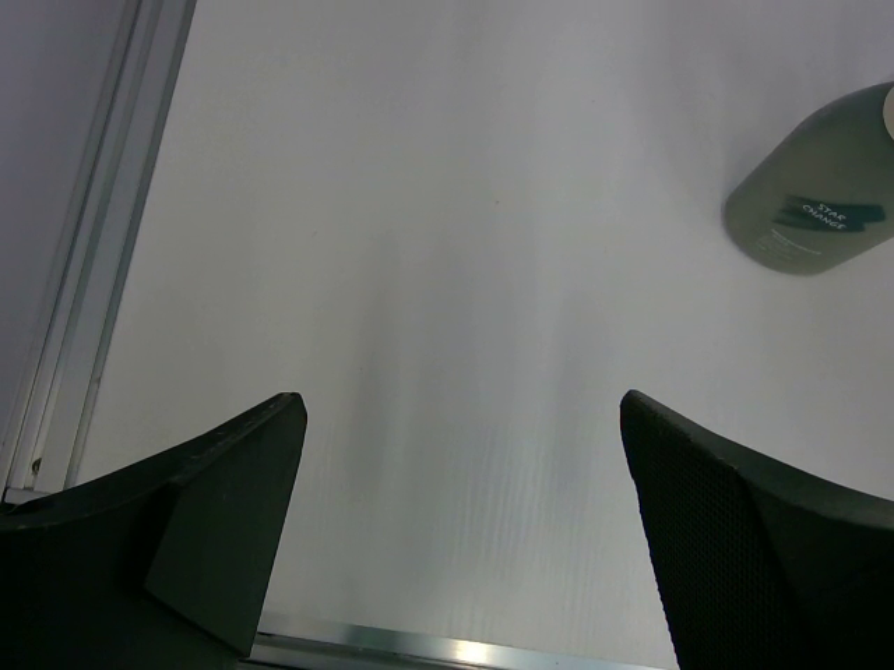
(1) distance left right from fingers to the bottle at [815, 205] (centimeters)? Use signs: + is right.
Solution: 20.1
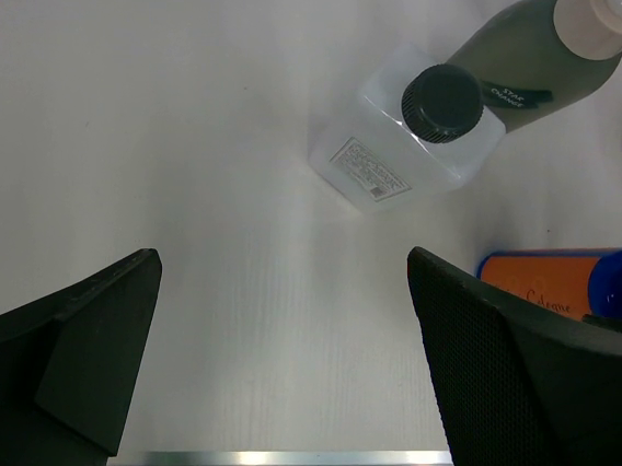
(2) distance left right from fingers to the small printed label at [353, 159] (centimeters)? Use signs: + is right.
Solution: 4.7
